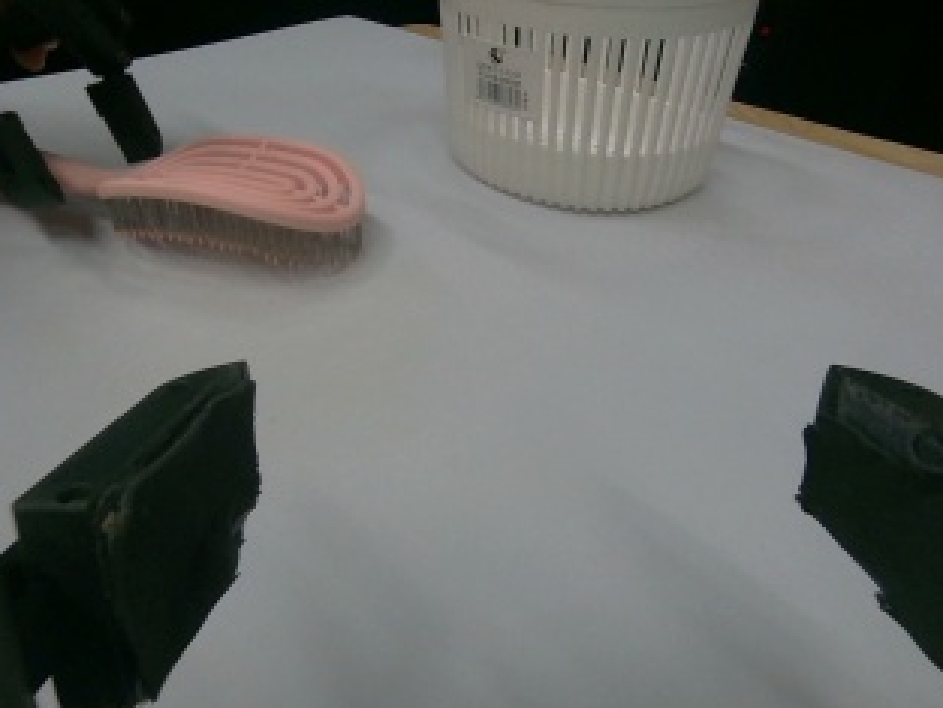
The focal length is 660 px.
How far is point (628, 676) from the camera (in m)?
0.152
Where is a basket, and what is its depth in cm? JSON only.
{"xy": [588, 82], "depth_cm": 28.2}
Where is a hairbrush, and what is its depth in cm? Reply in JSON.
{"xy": [254, 197], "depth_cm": 26.3}
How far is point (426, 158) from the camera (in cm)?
38.3
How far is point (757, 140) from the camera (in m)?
0.403
